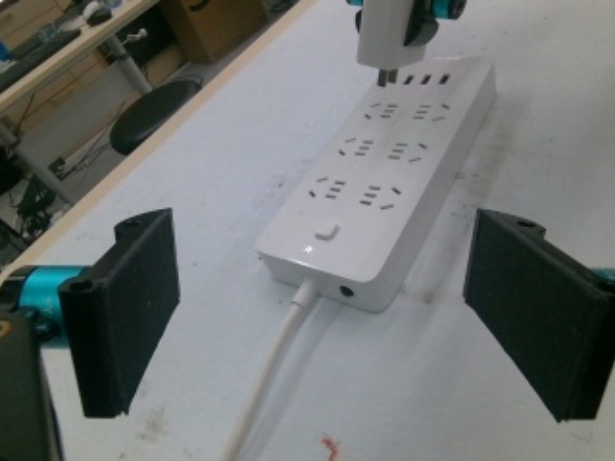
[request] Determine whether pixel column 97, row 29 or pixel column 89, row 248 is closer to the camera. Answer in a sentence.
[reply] Between pixel column 97, row 29 and pixel column 89, row 248, the one that comes first in depth is pixel column 89, row 248.
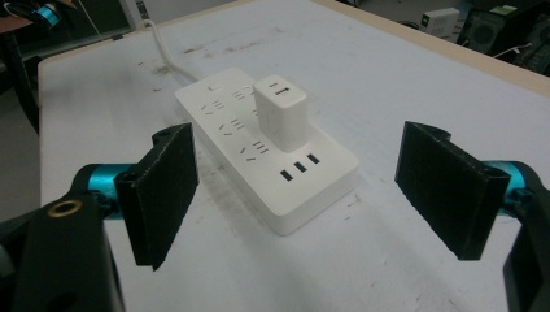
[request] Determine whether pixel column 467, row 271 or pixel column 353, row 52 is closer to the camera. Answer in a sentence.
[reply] Between pixel column 467, row 271 and pixel column 353, row 52, the one that comes first in depth is pixel column 467, row 271.
